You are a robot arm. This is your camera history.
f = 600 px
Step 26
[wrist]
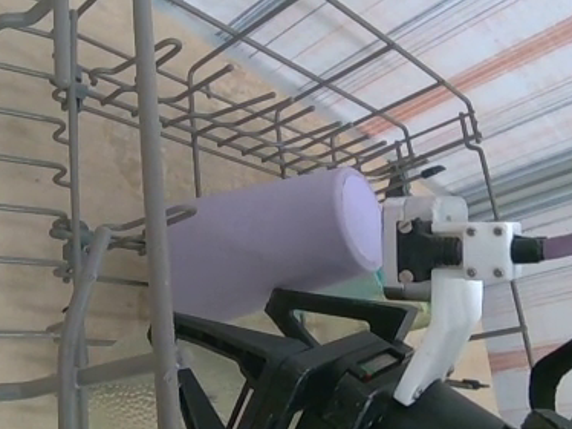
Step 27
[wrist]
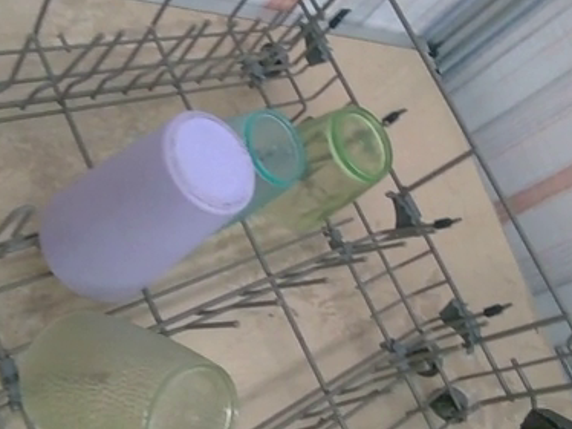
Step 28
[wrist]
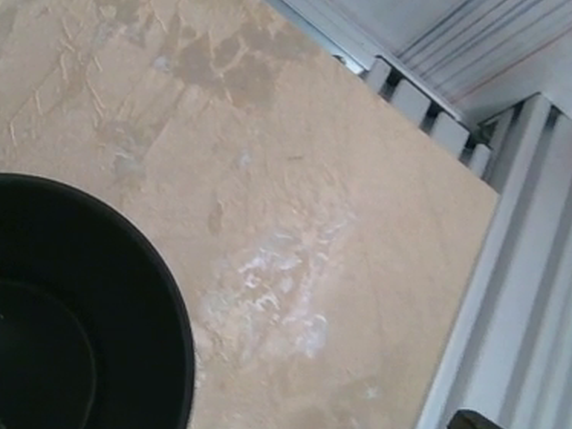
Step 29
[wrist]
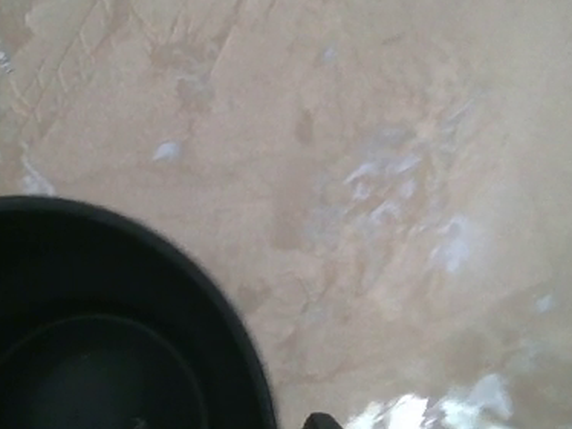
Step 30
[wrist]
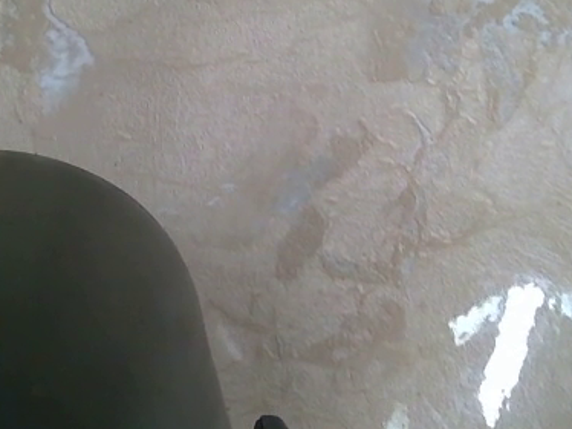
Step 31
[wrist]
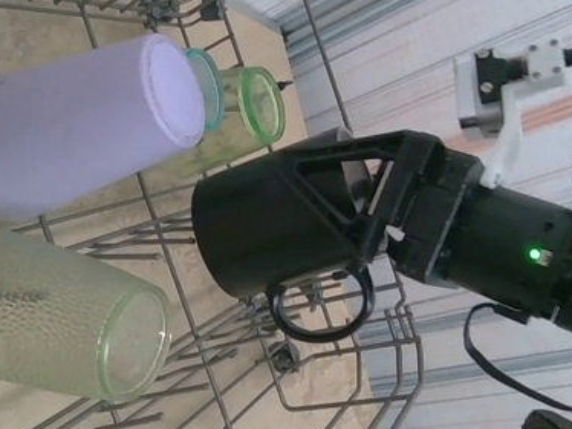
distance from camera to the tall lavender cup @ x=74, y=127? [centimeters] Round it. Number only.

29

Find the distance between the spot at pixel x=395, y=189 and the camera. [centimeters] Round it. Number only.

29

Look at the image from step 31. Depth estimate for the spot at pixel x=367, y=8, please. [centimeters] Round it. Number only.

90

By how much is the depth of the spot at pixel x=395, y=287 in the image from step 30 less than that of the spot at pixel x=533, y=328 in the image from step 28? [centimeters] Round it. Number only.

17

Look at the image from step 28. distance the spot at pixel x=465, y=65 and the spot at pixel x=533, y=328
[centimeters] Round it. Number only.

16

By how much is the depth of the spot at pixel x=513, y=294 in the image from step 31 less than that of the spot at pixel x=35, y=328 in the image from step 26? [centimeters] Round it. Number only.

5

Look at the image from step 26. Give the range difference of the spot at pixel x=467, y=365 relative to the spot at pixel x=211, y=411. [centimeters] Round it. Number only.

58

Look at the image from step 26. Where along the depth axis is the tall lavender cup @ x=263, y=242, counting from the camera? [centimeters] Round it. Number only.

33

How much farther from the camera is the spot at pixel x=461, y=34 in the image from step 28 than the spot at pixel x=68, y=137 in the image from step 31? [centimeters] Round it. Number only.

6

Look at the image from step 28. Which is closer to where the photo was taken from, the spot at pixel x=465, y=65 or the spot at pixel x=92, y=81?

spot at pixel x=92, y=81

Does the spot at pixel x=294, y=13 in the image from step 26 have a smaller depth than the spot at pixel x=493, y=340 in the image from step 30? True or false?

false

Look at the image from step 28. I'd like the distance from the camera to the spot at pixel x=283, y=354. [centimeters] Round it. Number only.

25

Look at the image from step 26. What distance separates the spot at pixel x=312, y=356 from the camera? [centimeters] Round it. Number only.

21

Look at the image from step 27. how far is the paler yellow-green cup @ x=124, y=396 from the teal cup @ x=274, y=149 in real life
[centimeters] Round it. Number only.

19

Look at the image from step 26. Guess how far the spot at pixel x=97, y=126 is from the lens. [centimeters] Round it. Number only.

44

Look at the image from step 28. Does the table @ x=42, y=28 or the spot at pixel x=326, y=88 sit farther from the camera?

spot at pixel x=326, y=88

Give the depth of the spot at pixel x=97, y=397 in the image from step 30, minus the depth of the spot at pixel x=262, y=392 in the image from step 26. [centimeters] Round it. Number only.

-14

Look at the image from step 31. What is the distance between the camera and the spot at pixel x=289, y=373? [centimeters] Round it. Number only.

62

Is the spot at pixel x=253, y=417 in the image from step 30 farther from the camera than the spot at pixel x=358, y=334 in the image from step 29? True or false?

false

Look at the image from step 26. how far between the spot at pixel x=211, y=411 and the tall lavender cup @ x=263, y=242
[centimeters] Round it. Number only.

12

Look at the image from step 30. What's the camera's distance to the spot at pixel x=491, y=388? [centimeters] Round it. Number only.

14

